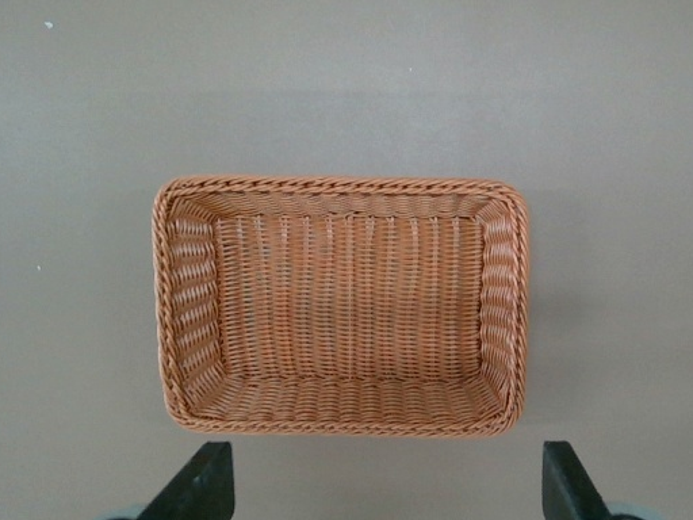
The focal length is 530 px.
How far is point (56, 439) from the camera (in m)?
0.555
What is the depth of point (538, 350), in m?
0.547
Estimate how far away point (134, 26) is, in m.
0.511
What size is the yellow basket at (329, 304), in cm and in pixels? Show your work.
Physical span ~ 33.5 cm
Opposite edges: (157, 303), (525, 308)
Span in the image = sqrt((525 - 157)**2 + (308 - 303)**2) = 368 px
